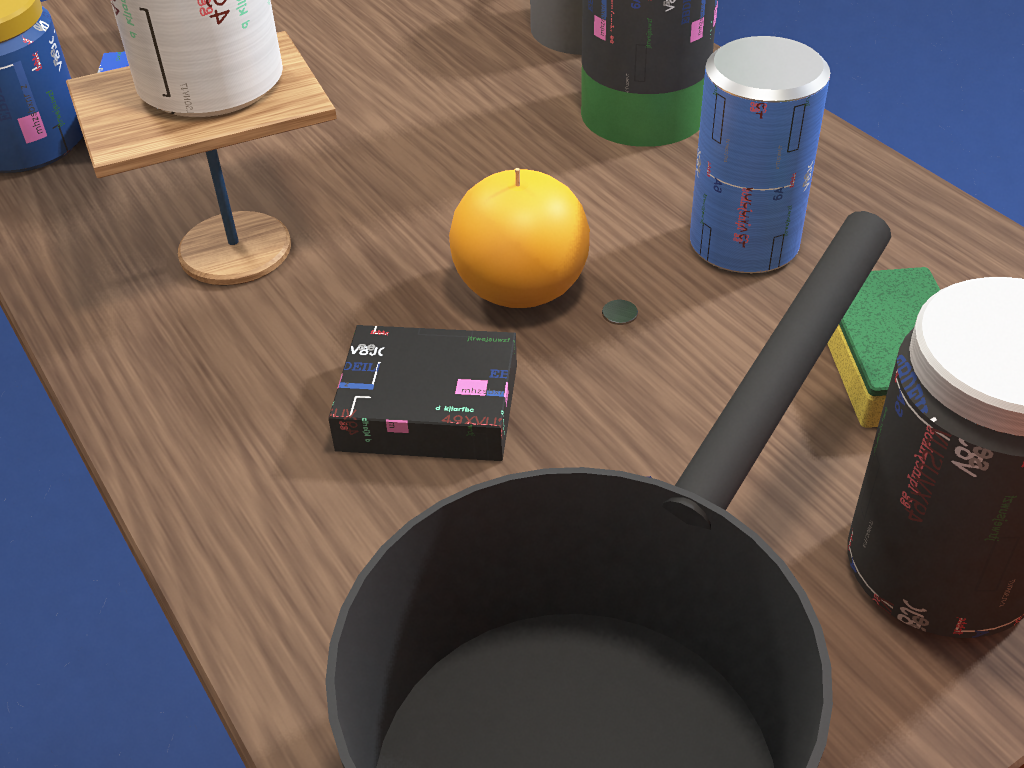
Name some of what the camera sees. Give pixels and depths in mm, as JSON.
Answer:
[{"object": "can", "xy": [756, 152], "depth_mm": 626}]

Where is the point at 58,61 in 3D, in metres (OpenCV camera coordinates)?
(-0.300, -0.213, 0.771)

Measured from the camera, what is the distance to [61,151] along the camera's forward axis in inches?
31.16

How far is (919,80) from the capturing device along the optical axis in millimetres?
2669

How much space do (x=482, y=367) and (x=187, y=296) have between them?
20.3 centimetres

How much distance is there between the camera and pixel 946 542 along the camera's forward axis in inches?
18.17

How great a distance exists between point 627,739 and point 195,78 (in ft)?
1.28

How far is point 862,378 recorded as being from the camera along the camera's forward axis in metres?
0.59

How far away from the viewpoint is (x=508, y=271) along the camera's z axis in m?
0.63

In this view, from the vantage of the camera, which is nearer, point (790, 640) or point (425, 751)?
point (790, 640)

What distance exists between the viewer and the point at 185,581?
1.769 feet

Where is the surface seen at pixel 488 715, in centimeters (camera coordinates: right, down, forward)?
(-1.0, 13.7, 48.1)

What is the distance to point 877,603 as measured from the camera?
511 mm

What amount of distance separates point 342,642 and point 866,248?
28.1cm

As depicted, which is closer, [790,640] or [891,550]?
[790,640]

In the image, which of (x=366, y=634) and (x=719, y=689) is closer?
(x=366, y=634)

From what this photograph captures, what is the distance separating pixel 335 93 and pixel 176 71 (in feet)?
0.86

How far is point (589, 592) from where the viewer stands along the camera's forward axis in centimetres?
50.4
